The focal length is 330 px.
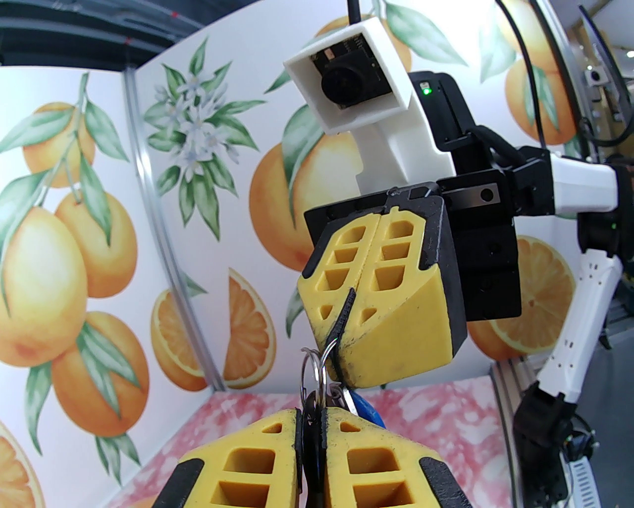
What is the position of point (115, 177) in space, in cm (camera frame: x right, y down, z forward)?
(-46.7, -18.7, 68.6)

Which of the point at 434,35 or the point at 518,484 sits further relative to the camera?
the point at 434,35

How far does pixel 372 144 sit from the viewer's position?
150 mm

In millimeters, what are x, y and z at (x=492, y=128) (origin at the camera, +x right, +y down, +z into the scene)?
(345, -240, 526)

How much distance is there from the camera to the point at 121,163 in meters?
0.704

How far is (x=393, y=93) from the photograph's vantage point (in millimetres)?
119

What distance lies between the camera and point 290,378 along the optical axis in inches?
31.75

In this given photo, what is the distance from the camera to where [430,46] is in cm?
51.7

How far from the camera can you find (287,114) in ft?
2.105

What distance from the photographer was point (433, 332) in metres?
0.093

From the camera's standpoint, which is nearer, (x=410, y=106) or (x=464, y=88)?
(x=410, y=106)

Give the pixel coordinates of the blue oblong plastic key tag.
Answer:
(368,411)

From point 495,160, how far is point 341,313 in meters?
0.175

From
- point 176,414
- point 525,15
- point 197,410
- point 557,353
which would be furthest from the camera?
point 197,410

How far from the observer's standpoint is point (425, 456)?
6.1cm

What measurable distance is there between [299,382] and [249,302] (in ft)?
0.785

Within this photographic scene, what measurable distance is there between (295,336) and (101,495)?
1.997ft

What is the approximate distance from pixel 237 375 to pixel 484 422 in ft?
2.090
